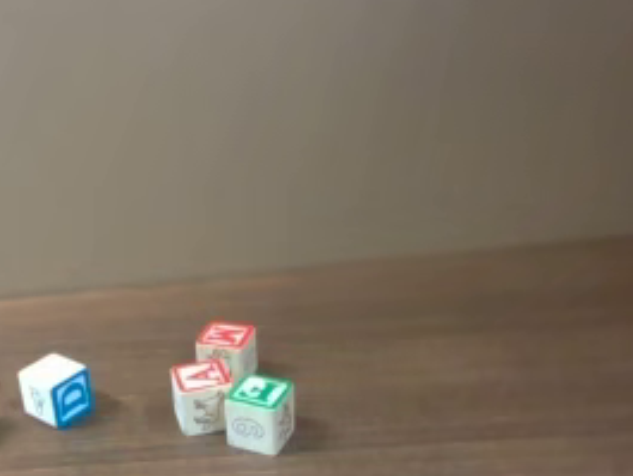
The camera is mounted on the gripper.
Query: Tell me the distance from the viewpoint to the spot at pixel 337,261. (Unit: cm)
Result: 66.5 cm.
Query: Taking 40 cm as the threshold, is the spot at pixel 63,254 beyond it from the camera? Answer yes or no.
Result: Yes.
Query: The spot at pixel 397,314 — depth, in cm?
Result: 57.7 cm.
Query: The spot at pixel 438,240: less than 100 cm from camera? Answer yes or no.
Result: Yes.
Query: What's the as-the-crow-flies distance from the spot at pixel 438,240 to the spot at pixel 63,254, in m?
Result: 0.309 m.
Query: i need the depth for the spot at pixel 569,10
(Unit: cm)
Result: 63.5 cm.
